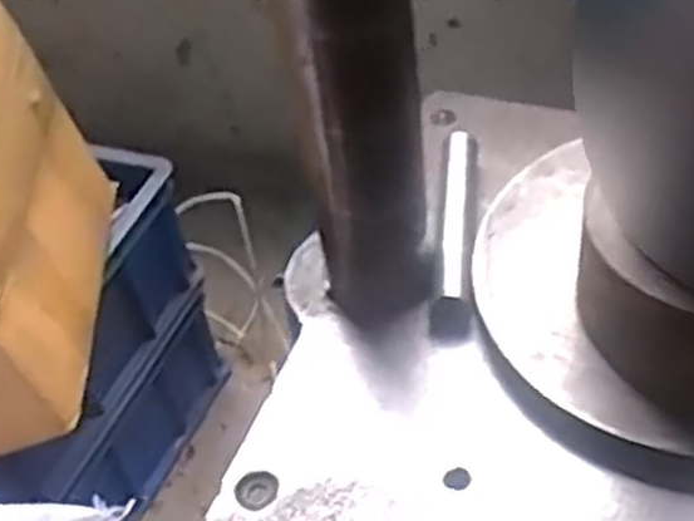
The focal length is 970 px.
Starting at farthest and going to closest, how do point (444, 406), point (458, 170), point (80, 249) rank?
point (80, 249) > point (458, 170) > point (444, 406)

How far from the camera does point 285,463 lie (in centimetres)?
50.6

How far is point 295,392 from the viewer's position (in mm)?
536

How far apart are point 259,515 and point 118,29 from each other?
965mm

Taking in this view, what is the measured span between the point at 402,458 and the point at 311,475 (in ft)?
0.155

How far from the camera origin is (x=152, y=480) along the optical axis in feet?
3.282

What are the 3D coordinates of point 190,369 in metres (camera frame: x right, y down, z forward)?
(-0.159, 0.115, 1.037)

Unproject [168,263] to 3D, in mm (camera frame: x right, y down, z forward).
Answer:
(-168, 4, 976)

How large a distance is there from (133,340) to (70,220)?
0.175 metres

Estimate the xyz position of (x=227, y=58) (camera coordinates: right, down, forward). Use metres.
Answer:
(-0.144, -0.252, 1.270)

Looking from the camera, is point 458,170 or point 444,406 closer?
point 444,406

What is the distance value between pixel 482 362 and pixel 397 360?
48 millimetres

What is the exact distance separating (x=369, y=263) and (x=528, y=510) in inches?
6.64

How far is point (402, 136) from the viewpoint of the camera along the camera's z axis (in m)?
0.509

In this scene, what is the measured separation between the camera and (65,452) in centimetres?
86.6

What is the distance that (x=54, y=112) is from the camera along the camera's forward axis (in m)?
0.835

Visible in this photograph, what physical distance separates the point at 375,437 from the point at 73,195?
1.353 feet

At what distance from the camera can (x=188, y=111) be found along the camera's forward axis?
1.310 metres

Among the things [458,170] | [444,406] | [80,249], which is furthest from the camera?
[80,249]

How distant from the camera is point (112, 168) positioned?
0.937 m

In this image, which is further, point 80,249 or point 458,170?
point 80,249

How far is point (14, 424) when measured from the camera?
0.704 meters
